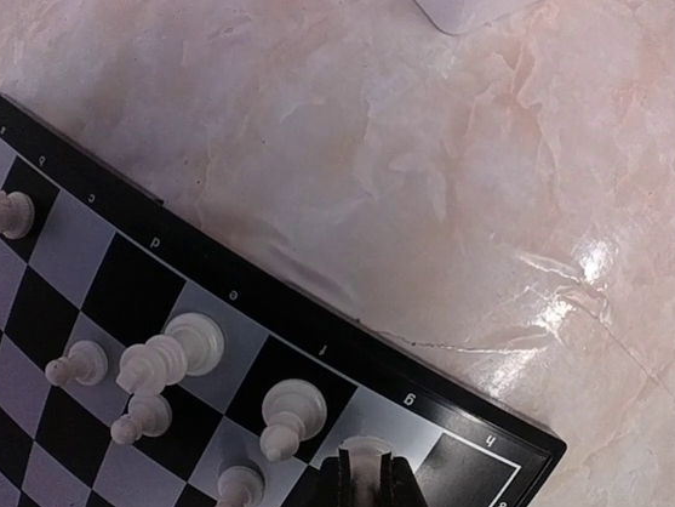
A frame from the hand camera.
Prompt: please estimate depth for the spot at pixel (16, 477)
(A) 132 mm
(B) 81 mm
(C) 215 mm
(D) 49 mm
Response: (A) 132 mm

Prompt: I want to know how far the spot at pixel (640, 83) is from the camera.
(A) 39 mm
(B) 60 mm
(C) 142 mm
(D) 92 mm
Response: (C) 142 mm

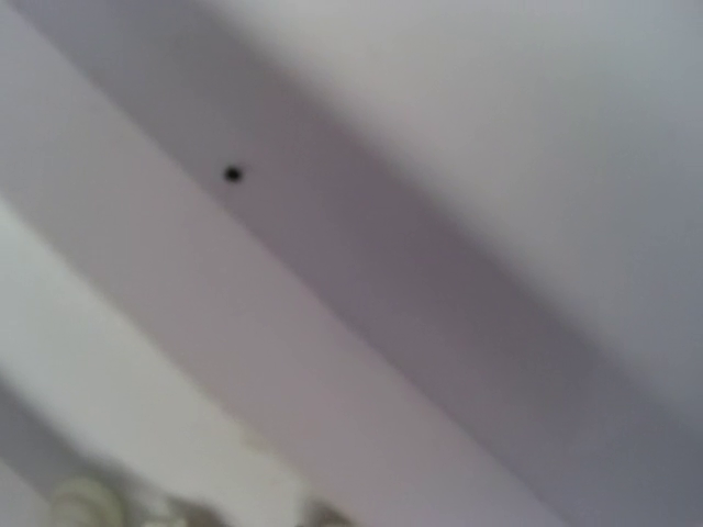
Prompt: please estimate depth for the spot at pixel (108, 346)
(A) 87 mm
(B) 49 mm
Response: (A) 87 mm

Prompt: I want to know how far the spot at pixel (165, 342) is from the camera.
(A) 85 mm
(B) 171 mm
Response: (A) 85 mm

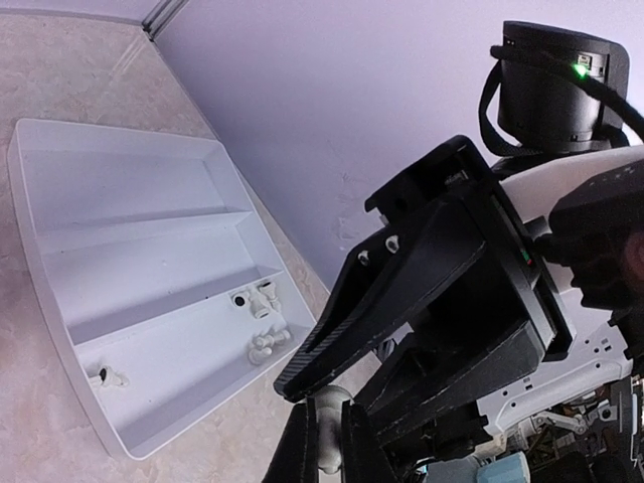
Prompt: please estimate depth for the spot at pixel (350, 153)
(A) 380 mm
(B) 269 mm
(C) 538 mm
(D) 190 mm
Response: (C) 538 mm

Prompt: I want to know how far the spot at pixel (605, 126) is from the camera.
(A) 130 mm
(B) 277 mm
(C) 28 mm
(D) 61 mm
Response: (A) 130 mm

